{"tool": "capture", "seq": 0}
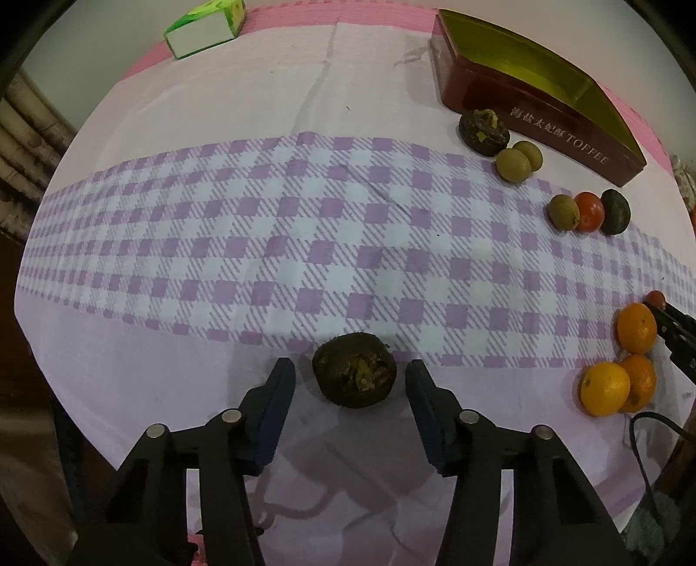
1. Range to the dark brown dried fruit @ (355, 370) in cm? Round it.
About 11 cm.
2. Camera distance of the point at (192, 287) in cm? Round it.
About 13 cm.
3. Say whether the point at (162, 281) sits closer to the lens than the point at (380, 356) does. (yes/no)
No.
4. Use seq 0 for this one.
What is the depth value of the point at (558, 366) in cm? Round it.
About 12 cm.
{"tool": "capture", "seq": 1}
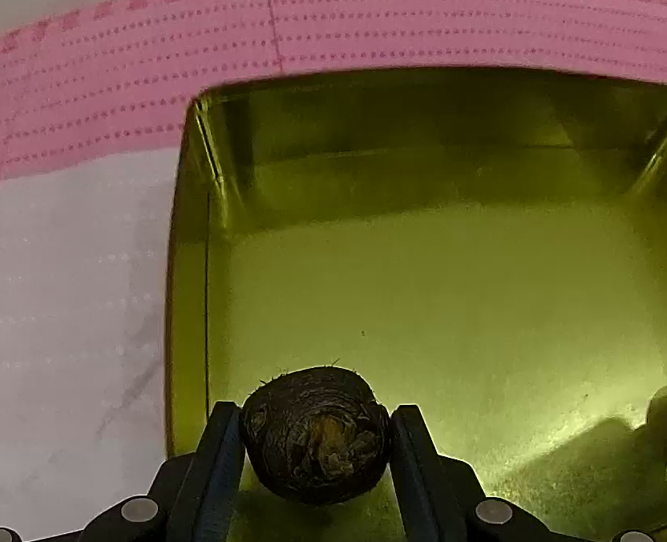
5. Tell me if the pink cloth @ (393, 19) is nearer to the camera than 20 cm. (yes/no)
No.
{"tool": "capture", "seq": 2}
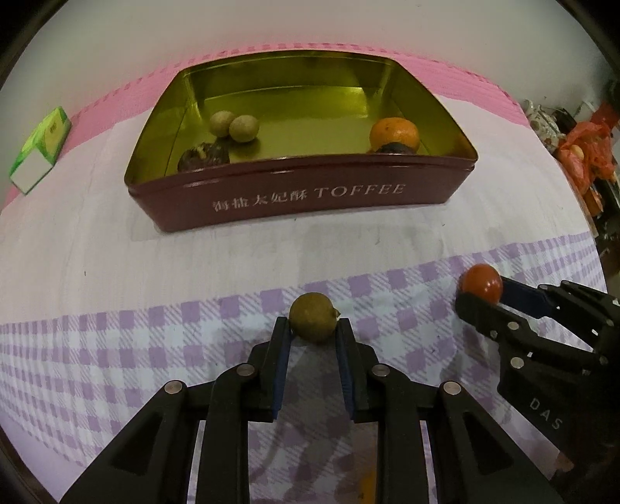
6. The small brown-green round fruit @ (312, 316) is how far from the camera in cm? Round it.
About 11 cm.
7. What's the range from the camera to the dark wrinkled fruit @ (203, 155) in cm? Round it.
About 14 cm.
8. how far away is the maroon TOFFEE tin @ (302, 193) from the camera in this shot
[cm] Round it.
About 14 cm.
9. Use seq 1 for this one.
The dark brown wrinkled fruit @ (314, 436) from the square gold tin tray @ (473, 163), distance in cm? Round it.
About 15 cm.
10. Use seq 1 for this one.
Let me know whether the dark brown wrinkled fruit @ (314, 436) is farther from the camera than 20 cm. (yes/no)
No.
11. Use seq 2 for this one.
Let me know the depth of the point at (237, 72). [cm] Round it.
About 18 cm.
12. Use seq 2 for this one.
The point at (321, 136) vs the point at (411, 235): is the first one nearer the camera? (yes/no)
No.
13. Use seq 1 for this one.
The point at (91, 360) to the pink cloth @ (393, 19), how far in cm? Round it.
About 24 cm.
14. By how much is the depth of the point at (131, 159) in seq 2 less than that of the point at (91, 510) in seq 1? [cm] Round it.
3 cm.
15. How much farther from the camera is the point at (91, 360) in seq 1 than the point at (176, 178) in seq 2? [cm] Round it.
6 cm.
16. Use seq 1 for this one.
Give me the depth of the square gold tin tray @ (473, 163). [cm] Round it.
About 21 cm.
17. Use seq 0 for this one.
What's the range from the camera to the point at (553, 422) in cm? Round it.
About 11 cm.
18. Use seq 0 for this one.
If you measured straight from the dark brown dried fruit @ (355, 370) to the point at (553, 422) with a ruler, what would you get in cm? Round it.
About 13 cm.
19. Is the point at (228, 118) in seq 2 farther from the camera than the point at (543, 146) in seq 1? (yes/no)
No.
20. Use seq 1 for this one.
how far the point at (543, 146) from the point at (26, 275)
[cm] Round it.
About 24 cm.
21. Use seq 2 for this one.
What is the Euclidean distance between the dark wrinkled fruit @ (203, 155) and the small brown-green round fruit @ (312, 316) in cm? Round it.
About 13 cm.
